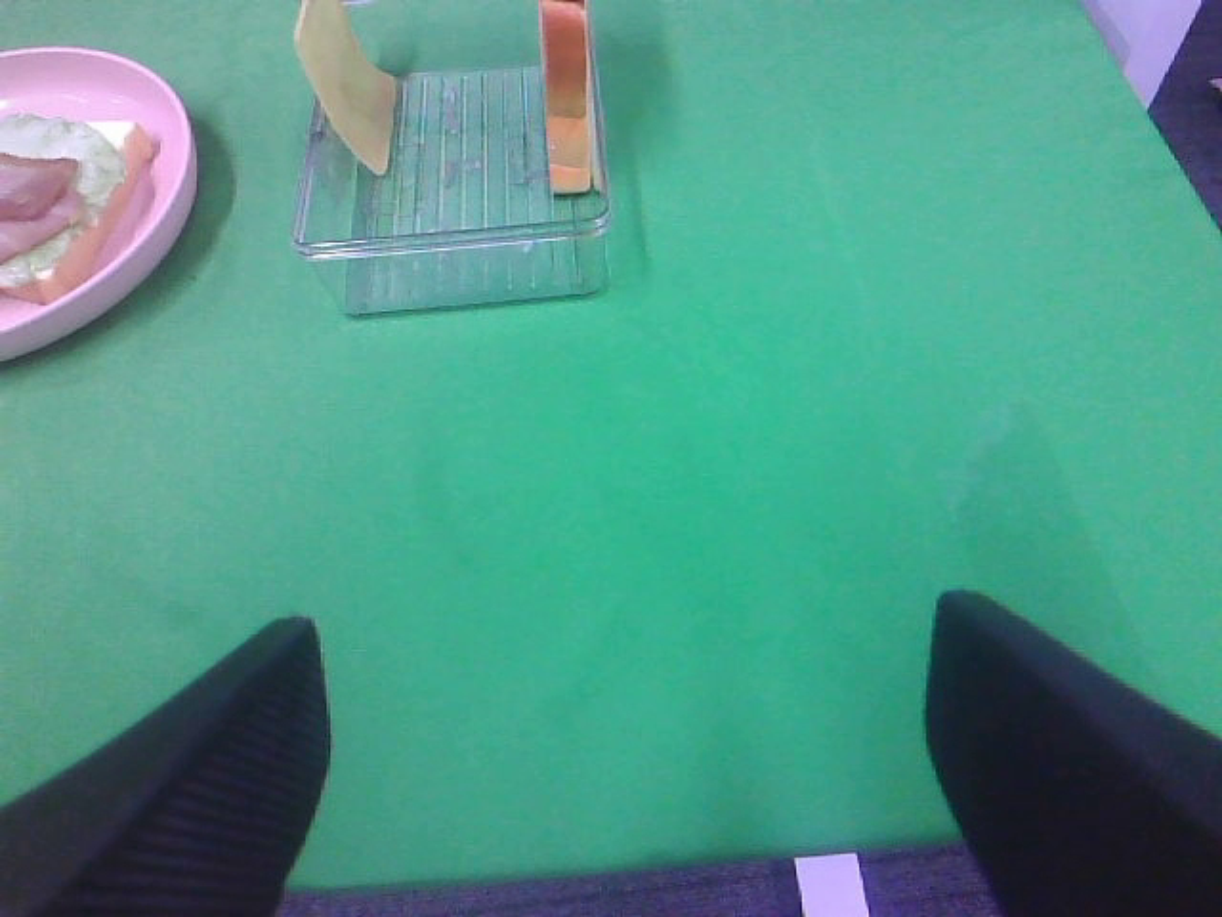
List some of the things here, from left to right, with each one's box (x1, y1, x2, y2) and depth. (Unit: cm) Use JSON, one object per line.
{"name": "pink plate", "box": [0, 48, 197, 361], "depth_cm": 51.3}
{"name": "sandwich", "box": [0, 113, 157, 304], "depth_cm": 45.0}

